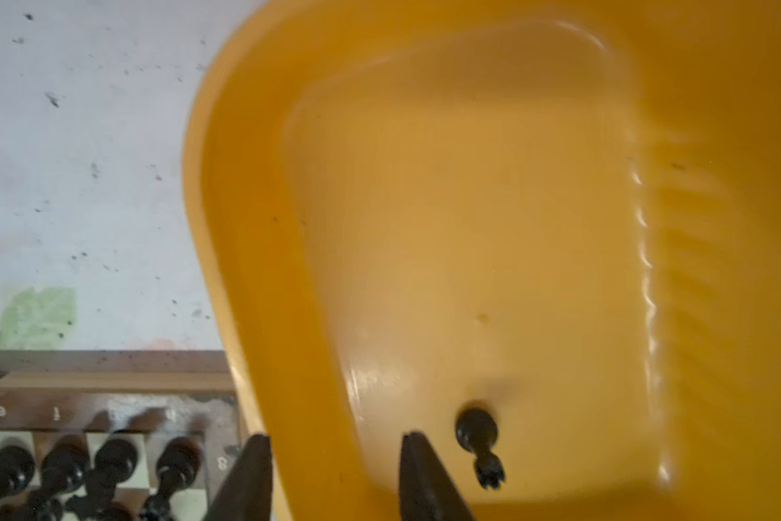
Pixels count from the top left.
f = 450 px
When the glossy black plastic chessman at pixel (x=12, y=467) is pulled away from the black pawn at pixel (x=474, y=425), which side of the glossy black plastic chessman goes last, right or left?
Right.
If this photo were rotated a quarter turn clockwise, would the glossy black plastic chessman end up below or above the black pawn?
Above.
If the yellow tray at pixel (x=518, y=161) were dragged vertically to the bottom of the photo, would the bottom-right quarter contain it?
Yes.
